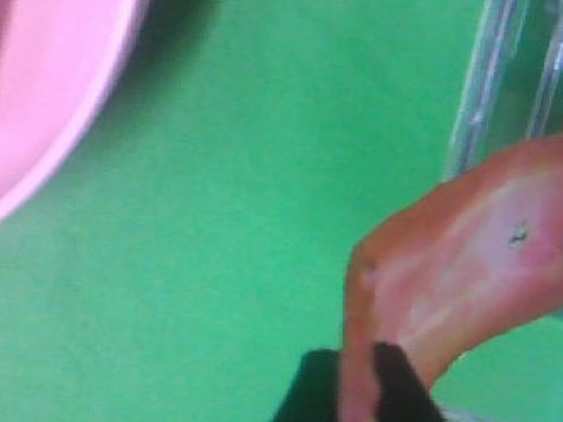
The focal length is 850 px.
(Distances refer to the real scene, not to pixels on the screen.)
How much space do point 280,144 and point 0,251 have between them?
8.1cm

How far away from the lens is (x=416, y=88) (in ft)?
0.62

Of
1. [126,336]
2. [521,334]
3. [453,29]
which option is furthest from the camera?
[126,336]

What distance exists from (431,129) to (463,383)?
2.61 inches

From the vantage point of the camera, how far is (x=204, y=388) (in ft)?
0.75

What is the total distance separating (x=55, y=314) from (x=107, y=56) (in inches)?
3.42

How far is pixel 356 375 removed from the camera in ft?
0.35

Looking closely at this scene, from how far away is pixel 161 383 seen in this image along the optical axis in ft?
0.75

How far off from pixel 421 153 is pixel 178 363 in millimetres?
86

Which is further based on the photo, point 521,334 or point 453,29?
point 521,334

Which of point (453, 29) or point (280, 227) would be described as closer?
point (453, 29)

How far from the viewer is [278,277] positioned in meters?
0.21

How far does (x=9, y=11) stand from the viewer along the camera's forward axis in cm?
19.3

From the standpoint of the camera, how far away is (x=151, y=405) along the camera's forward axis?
233 millimetres

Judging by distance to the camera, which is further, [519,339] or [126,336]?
[126,336]

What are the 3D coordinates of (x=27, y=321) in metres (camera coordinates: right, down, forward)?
(-0.067, 0.029, 0.232)

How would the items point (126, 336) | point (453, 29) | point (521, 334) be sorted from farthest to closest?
point (126, 336)
point (521, 334)
point (453, 29)

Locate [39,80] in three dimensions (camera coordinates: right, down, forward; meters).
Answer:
(-0.055, -0.030, 0.198)

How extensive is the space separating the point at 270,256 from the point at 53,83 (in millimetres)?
65

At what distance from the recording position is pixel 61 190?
0.713 feet

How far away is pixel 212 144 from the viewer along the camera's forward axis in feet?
0.67

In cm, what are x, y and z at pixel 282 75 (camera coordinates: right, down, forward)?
(0.0, -3.1, 19.5)

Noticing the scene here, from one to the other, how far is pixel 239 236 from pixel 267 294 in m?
0.02
